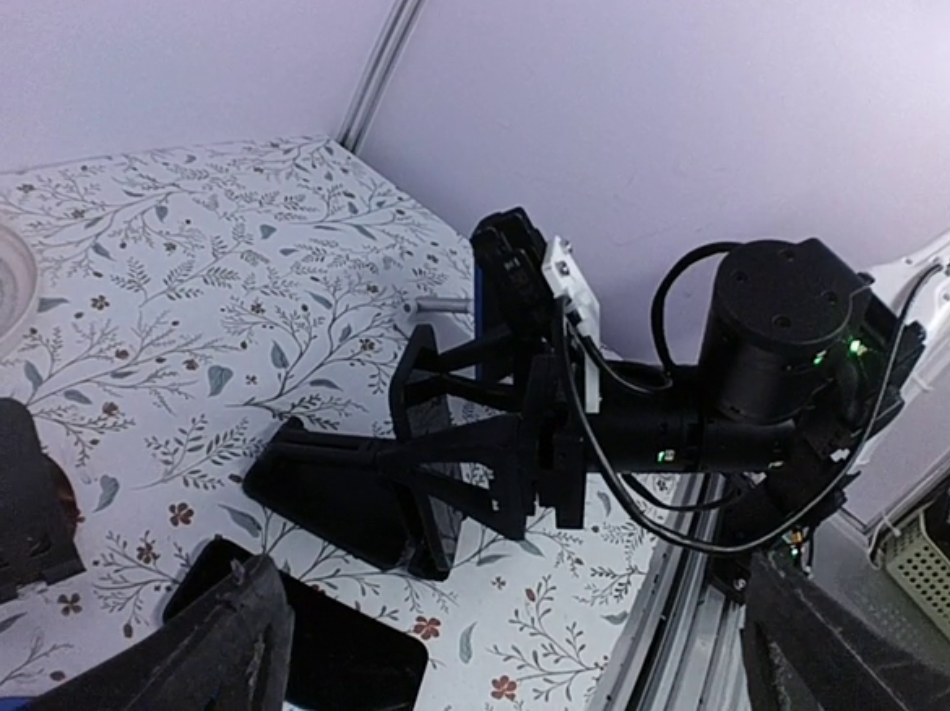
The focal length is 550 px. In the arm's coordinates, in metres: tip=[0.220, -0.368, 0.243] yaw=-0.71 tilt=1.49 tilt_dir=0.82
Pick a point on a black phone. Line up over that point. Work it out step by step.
Black phone: pixel (351, 661)
Going straight down, the gripper lands: below the image
Gap right in the image: about 0.017 m
Gap up in the image: about 0.070 m
Image right, in the arm's axes = (cos(yaw), sin(yaw)) = (cos(-0.71), sin(-0.71)) = (0.758, -0.652)
Image up, in the arm's axes = (-sin(yaw), cos(yaw)) = (0.652, 0.758)
Move = gap right * image right + gap up * image up = 0.017 * (0.758, -0.652) + 0.070 * (0.652, 0.758) = (0.059, 0.042) m
Goal = tip + move = (0.220, -0.368) + (0.059, 0.042) = (0.279, -0.326) m
Length of the move = sqrt(0.059^2 + 0.042^2) = 0.072 m
Already lined up (within 0.02 m)? 0.072 >= 0.02, so no
